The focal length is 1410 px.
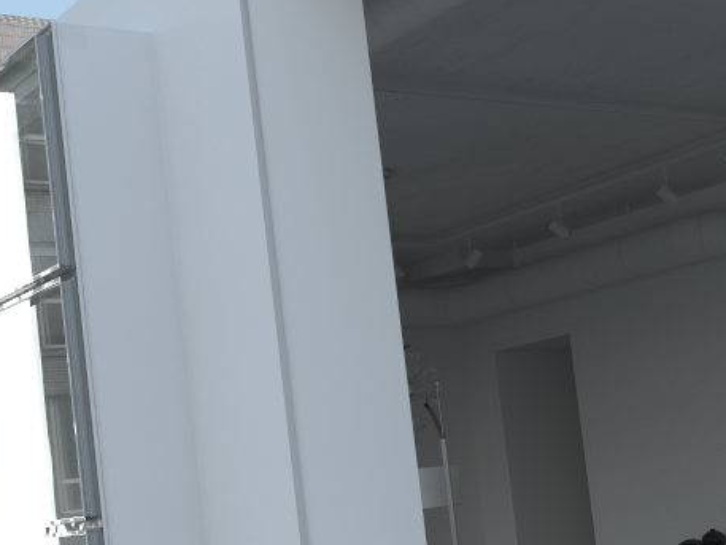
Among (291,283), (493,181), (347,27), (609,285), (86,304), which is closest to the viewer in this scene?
(291,283)

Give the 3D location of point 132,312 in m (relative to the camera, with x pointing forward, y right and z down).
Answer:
(4.45, -0.72, 0.13)

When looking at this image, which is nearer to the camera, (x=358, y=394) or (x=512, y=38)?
(x=358, y=394)

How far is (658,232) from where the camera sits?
31.8 ft

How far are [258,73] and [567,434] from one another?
29.7 ft

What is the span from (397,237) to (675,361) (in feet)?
7.31

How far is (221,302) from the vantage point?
14.2 ft

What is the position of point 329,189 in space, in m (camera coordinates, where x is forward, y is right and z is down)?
(3.52, -0.08, -0.20)

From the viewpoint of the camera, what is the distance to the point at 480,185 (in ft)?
29.4

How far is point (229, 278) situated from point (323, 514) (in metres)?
1.15

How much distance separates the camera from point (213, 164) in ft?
14.3

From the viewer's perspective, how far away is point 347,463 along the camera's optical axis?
3.39m

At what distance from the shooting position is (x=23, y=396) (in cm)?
2119

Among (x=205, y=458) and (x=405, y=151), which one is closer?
(x=205, y=458)

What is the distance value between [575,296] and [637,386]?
3.13 feet

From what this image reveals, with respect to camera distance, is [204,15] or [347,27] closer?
[347,27]

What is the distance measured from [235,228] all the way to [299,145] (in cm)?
80

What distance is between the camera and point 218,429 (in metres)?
4.35

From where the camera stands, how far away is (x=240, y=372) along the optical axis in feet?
13.9

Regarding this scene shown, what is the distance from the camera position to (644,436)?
34.0 ft

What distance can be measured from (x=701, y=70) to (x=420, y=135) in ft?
5.00

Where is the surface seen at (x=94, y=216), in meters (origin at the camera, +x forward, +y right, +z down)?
(4.44, -0.83, -0.17)

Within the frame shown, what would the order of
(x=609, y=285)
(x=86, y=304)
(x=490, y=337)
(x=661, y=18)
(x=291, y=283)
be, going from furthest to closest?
1. (x=490, y=337)
2. (x=609, y=285)
3. (x=661, y=18)
4. (x=86, y=304)
5. (x=291, y=283)
